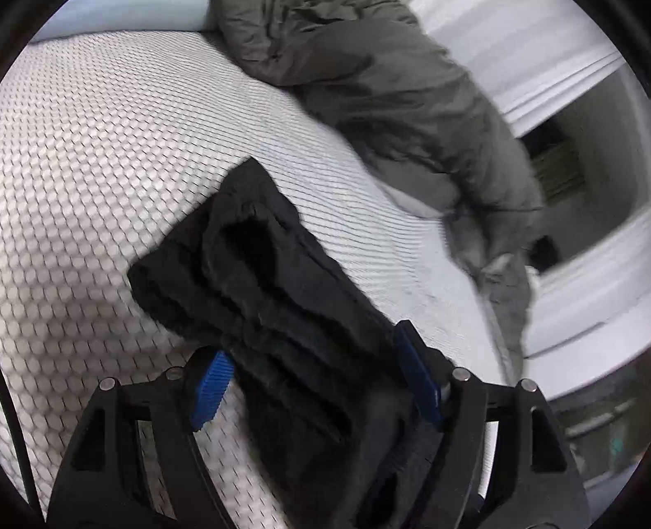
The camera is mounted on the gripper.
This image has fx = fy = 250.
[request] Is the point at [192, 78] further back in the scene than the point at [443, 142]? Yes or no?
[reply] No
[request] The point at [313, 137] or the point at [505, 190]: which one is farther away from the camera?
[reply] The point at [505, 190]
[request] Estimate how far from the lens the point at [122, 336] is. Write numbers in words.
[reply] Eleven centimetres
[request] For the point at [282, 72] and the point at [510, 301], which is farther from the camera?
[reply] The point at [510, 301]
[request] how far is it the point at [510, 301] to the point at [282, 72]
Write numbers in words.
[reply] Eighty-nine centimetres
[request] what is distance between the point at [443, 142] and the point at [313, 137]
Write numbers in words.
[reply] Twenty-eight centimetres
